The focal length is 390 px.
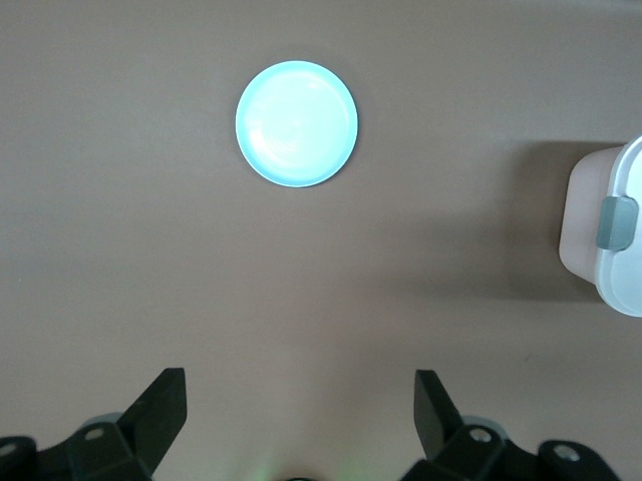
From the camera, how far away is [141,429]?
4.59 inches

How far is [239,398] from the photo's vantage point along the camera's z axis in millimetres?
690

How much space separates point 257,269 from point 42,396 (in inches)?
18.32

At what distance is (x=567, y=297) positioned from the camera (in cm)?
64.4

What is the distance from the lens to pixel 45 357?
68.4cm

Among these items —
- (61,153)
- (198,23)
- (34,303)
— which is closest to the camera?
(198,23)

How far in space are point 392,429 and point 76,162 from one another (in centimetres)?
70.2

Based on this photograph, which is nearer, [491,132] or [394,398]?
[491,132]

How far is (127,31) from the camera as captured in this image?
0.586 m

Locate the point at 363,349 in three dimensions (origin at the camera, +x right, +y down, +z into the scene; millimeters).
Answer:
(68, 180, 668)

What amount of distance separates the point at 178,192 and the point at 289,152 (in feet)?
0.632

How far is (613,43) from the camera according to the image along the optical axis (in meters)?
0.574

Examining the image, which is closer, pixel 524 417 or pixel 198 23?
pixel 198 23

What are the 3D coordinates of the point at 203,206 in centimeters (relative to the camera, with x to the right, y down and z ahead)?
(-19.6, -6.1, 63.0)

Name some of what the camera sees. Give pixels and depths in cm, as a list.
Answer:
- blue plate (297, 124): 59.8 cm

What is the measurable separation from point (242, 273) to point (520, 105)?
51.2 centimetres

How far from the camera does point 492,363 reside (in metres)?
0.668

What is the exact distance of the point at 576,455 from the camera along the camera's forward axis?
0.306 feet
